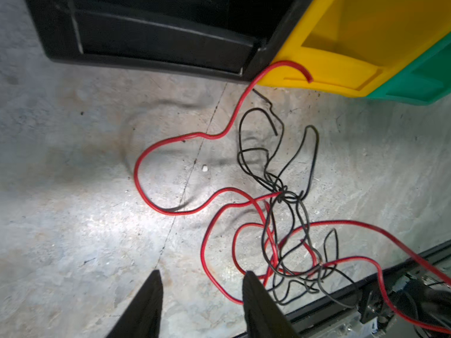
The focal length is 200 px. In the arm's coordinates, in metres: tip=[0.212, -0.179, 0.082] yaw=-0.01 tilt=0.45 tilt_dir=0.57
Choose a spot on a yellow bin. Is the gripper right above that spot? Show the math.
Yellow bin: pixel (366, 27)
Going straight down, the gripper lands at: (164, 212)
Offset right in the image ~ 0.171 m
Offset up in the image ~ 0.141 m
Image right, in the arm's axes = (cos(yaw), sin(yaw)) = (cos(-0.01), sin(-0.01)) = (1.000, -0.010)
Image up, in the arm's axes = (-sin(yaw), cos(yaw)) = (0.010, 1.000)
Move = offset right * image right + offset up * image up = 0.171 * (1.000, -0.010) + 0.141 * (0.010, 1.000) = (0.172, 0.139) m
Goal = tip + move = (0.212, -0.179) + (0.172, 0.139) = (0.384, -0.040) m
Length of the move = sqrt(0.172**2 + 0.139**2) = 0.221 m
Lined up (within 0.02 m)? 0.221 >= 0.02, so no
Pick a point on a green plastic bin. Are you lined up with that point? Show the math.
Green plastic bin: pixel (423, 74)
Going straight down, the gripper lands at: (164, 212)
Offset right in the image ~ 0.239 m
Offset up in the image ~ 0.108 m
Image right, in the arm's axes = (cos(yaw), sin(yaw)) = (cos(-0.01), sin(-0.01)) = (1.000, -0.010)
Image up, in the arm's axes = (-sin(yaw), cos(yaw)) = (0.010, 1.000)
Move = offset right * image right + offset up * image up = 0.239 * (1.000, -0.010) + 0.108 * (0.010, 1.000) = (0.240, 0.106) m
Goal = tip + move = (0.212, -0.179) + (0.240, 0.106) = (0.452, -0.073) m
Length of the move = sqrt(0.240**2 + 0.106**2) = 0.262 m
Lined up (within 0.02 m)? 0.262 >= 0.02, so no
